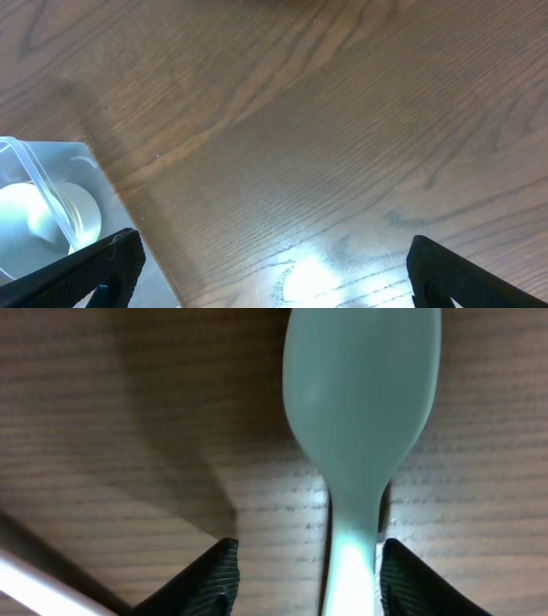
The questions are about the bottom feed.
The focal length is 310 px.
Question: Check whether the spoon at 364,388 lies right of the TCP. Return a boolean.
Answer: True

